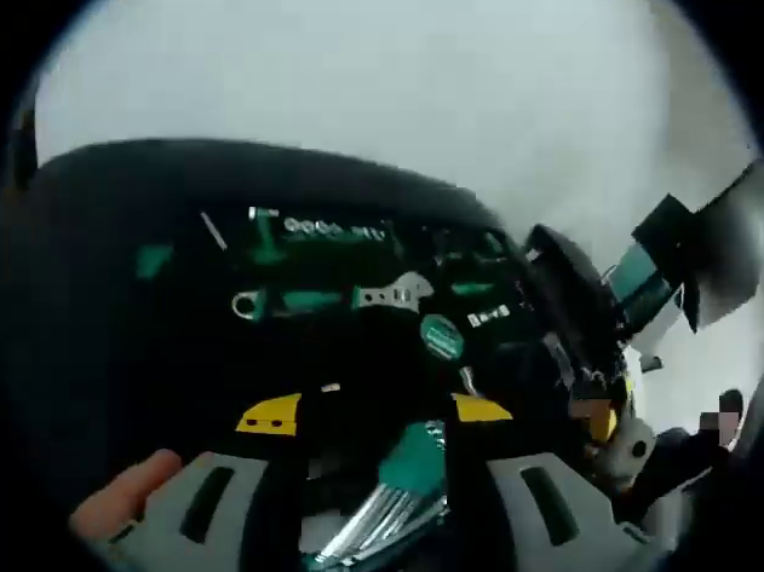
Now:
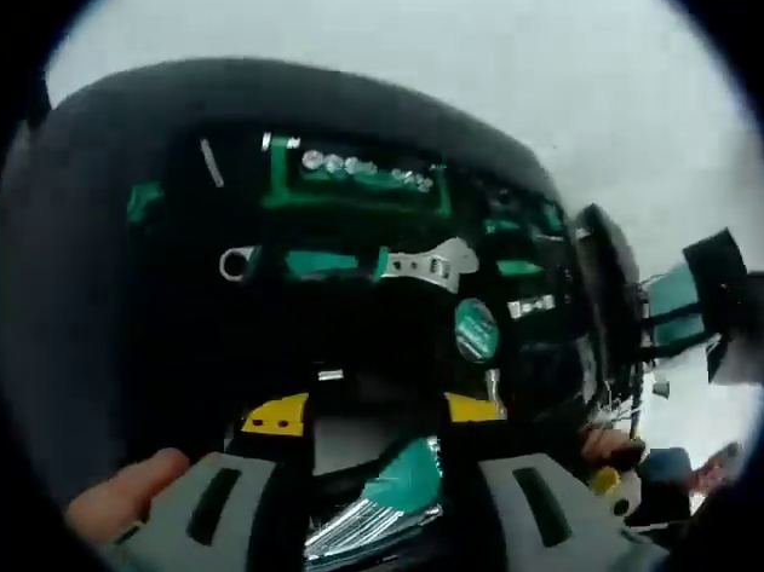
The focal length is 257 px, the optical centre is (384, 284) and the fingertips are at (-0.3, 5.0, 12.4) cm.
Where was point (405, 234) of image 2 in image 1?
[370, 273]
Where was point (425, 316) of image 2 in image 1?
[399, 332]
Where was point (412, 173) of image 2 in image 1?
[367, 228]
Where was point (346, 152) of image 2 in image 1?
[315, 218]
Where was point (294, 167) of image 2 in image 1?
[276, 231]
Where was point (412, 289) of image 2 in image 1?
[384, 313]
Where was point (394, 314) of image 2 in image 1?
[374, 331]
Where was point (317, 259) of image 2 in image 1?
[308, 297]
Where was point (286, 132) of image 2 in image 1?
[267, 205]
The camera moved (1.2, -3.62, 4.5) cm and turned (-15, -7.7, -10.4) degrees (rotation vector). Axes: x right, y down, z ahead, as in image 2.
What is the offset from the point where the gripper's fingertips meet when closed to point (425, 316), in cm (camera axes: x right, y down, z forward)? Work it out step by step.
Same point in image 1: (399, 332)
Lens distortion: small
Corrected for the turn = (399, 332) rotated by (15, 7.7, 10.4) degrees = (431, 270)
Disparity in y = 270 - 316 = -46 px
Pixels from centre = 270 - 284 = -14 px
Depth = (focal length · move down - pixels from centre · move ahead) / disparity = (257 · (-3.62) - (-14) · 4.5) / (-46) = (-930.34 - (-63)) / (-46) = -867.34 / (-46) = 18.9 cm
Right of the camera = (x - centre x) · depth / focal length = (425 - 384) · 18.9 / 257 = 3.0 cm
Down from the camera = (y - centre y) · depth / focal length = (316 - 284) · 18.9 / 257 = 2.4 cm
Offset = (right, down, depth) - fingertips = (3.0, 2.4, 18.9) - (-0.3, 5.0, 12.4) = (3.3, -2.6, 6.5) cm
Between the fingers? no
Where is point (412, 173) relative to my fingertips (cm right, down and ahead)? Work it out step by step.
Same point in image 1: (367, 228)
Lens distortion: too large to triangulate
Depth ≈ 23.5 cm
Right of the camera ≈ 2.8 cm
Down from the camera ≈ -10.9 cm
Offset = (right, down, depth) - fingertips = (2.8, -10.9, 23.5) - (-0.3, 5.0, 12.4) = (3.1, -15.9, 11.1) cm
Between the fingers? no
